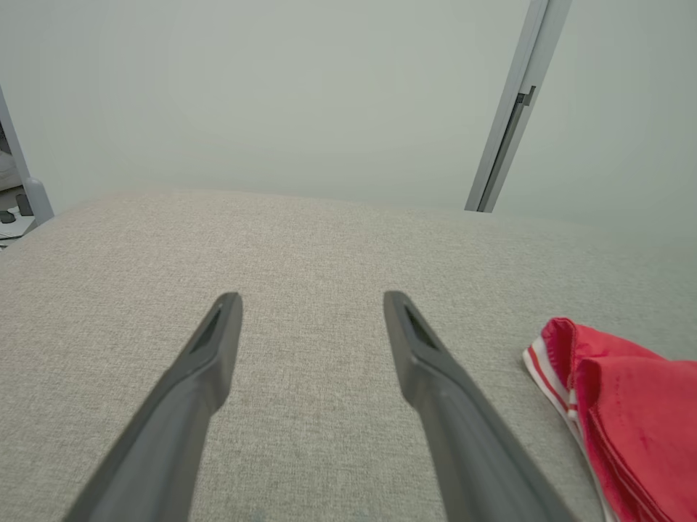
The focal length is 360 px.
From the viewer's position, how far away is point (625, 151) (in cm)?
72.2

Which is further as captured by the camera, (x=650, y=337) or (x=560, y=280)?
(x=560, y=280)

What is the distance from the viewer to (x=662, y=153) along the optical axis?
725mm

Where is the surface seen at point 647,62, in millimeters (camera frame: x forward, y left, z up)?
(635, -523, 348)

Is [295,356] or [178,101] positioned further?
[178,101]

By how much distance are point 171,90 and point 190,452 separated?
72.1 centimetres

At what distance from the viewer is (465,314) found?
0.936 feet

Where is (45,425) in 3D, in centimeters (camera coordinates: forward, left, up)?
(17.7, 16.1, -8.8)

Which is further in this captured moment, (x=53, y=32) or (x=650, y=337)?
(x=53, y=32)

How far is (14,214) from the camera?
1127 millimetres

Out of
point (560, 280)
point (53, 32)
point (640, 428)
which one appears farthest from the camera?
point (53, 32)

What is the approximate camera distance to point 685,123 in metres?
0.692

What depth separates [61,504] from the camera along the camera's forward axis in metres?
0.150

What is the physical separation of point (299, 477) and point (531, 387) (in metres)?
0.153

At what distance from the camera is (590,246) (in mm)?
422

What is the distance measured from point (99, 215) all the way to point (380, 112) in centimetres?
49.6

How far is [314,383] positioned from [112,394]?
116 mm

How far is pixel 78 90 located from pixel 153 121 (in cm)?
14.3

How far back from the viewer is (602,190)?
0.769 metres

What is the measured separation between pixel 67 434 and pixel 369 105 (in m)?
0.639

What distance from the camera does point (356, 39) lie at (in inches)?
23.45

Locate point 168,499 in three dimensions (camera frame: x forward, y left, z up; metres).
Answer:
(0.055, 0.029, -0.038)

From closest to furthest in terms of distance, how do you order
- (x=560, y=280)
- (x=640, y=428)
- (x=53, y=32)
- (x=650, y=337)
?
1. (x=640, y=428)
2. (x=650, y=337)
3. (x=560, y=280)
4. (x=53, y=32)
